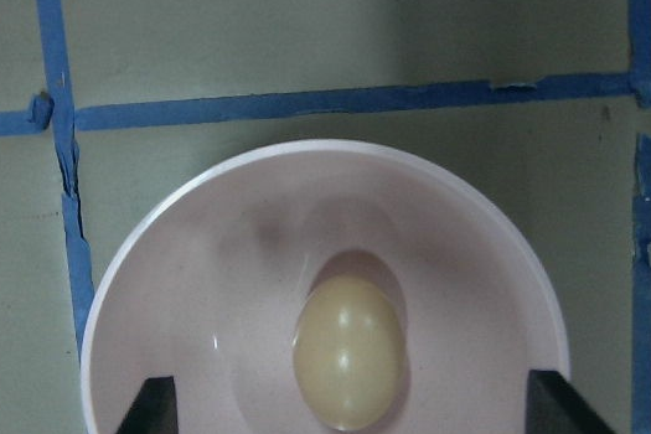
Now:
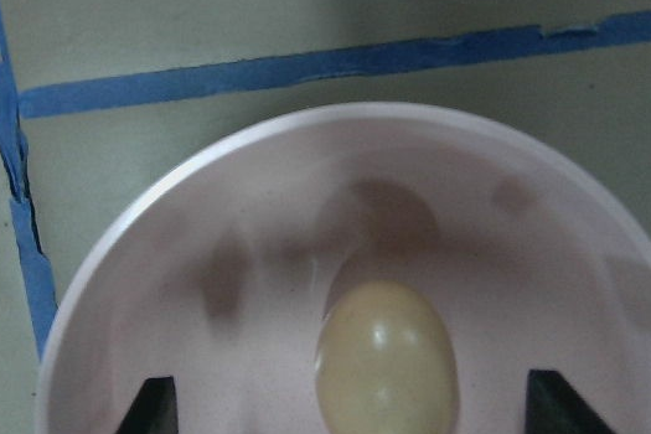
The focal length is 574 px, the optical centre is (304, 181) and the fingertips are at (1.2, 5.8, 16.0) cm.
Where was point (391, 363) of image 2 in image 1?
[352, 343]
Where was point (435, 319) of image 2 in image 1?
[389, 309]
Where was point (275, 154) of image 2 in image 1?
[270, 172]
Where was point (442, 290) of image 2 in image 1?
[399, 287]
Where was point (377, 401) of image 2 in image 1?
[340, 368]
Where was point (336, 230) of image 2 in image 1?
[318, 233]
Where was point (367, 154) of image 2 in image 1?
[343, 177]
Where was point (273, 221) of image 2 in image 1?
[268, 224]
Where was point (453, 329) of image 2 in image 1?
[407, 318]
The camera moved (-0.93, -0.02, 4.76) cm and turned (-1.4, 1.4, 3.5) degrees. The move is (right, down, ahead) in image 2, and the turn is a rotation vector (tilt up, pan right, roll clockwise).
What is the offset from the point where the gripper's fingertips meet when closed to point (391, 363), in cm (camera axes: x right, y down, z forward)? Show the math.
In image 1: (352, 343)
Lens distortion: small
Corrected for the turn = (352, 343) rotated by (1.4, -1.4, -3.5) degrees = (347, 325)
Disparity in x = 347 - 391 = -44 px
Pixels from centre = 347 - 304 = 43 px
Depth = (focal length × move right - pixels from centre × move ahead) / disparity = (574 × (-0.93) - 43 × 4.76) / (-44) = (-533.82 - 204.68) / (-44) = -738.5 / (-44) = 16.8 cm
Right of the camera = (x - centre x) × depth / focal length = (391 - 304) × 16.8 / 574 = 2.5 cm
Down from the camera = (y - centre y) × depth / focal length = (363 - 181) × 16.8 / 574 = 5.3 cm
From the fingertips = (right, down, depth) - fingertips = (2.5, 5.3, 16.8) - (1.2, 5.8, 16.0) = (1.3, -0.5, 0.8) cm
Is that point where the fingertips would close? maybe
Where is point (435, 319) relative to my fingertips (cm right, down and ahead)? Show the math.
In image 1: (389, 309)
Lens distortion: small
Corrected for the turn = (389, 309) rotated by (1.4, -1.4, -3.5) degrees = (381, 289)
Disparity in x = 381 - 435 = -54 px
Pixels from centre = 381 - 304 = 77 px
Depth = (focal length × move right - pixels from centre × move ahead) / disparity = (574 × (-0.93) - 77 × 4.76) / (-54) = (-533.82 - 366.52) / (-54) = -900.34 / (-54) = 16.7 cm
Right of the camera = (x - centre x) × depth / focal length = (435 - 304) × 16.7 / 574 = 3.8 cm
Down from the camera = (y - centre y) × depth / focal length = (319 - 181) × 16.7 / 574 = 4.0 cm
From the fingertips = (right, down, depth) - fingertips = (3.8, 4.0, 16.7) - (1.2, 5.8, 16.0) = (2.6, -1.8, 0.7) cm
Is that point where the fingertips would close? maybe
